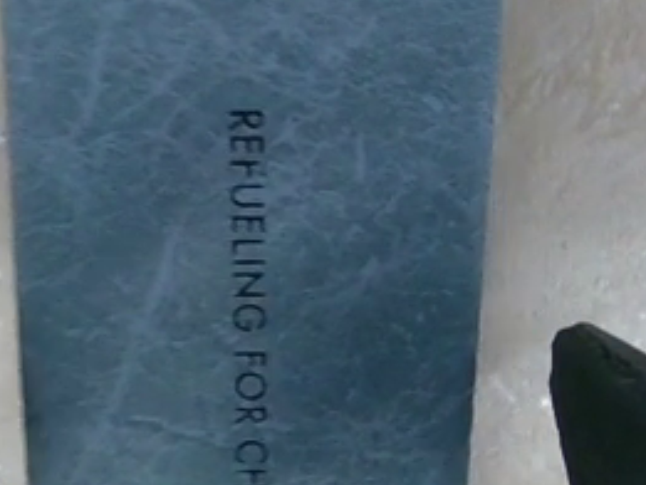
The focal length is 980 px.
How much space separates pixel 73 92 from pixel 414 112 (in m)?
0.045

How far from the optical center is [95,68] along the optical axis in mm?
126

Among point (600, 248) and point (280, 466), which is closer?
point (280, 466)

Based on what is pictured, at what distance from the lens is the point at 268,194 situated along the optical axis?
0.432ft

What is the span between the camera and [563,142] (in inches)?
6.60

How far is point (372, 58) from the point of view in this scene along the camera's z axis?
0.128 m

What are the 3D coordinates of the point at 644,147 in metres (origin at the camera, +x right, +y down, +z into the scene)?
(0.055, -0.016, 0.169)

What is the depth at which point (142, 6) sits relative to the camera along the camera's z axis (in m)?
0.124

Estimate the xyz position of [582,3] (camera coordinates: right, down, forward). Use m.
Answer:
(0.042, -0.039, 0.162)

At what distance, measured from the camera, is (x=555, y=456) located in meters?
0.183

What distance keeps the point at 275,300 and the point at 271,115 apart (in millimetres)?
26

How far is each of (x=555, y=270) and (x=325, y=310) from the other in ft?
0.181

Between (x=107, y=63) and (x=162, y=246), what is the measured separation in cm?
2.6

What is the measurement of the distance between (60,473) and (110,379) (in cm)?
1.7

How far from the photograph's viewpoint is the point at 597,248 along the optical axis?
0.173 meters

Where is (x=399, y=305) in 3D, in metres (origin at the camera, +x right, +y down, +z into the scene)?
(0.010, 0.009, 0.137)

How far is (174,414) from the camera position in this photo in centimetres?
13.9

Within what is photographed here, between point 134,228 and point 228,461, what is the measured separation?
0.037m

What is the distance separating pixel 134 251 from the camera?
0.133 meters

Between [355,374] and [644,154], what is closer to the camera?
[355,374]

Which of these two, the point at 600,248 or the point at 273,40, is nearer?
the point at 273,40
